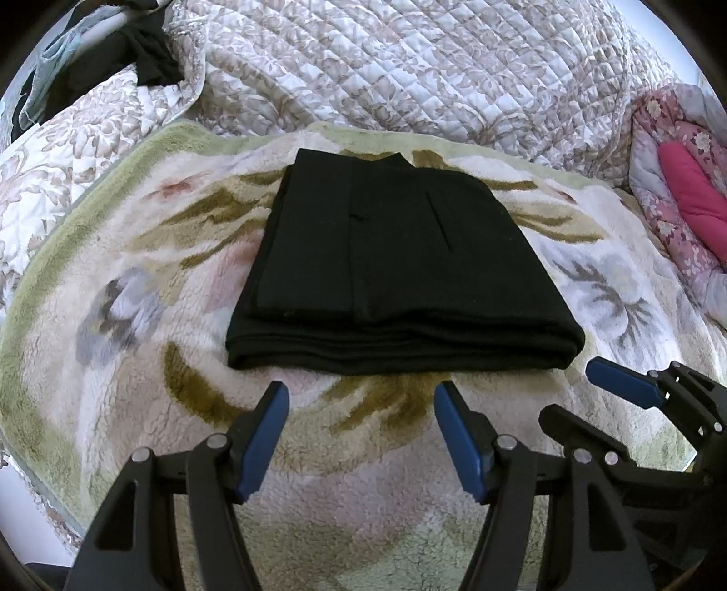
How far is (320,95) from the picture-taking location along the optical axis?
323mm

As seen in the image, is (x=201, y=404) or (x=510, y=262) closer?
(x=201, y=404)

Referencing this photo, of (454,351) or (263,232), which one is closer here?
(454,351)

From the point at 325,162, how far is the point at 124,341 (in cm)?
20.2

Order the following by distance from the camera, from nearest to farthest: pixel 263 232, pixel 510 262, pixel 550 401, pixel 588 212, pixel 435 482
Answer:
pixel 435 482, pixel 550 401, pixel 510 262, pixel 263 232, pixel 588 212

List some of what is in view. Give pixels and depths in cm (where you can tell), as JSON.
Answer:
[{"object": "pants", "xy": [400, 268], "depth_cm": 15.2}, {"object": "pink quilt", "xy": [682, 200]}]

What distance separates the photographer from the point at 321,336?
0.14 metres

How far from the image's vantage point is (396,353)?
0.14 meters

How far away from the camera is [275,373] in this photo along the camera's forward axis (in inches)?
5.74

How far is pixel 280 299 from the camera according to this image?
136mm

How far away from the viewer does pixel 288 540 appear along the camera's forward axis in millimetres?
89

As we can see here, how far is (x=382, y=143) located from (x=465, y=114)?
0.16 meters

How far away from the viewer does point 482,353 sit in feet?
0.44

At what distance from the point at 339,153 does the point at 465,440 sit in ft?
1.06

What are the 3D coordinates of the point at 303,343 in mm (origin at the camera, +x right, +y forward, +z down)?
(-28, 139, 16)

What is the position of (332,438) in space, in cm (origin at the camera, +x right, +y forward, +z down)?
(-1.3, 12.4, 6.1)

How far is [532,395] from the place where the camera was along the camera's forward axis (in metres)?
0.13

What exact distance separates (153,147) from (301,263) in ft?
0.95
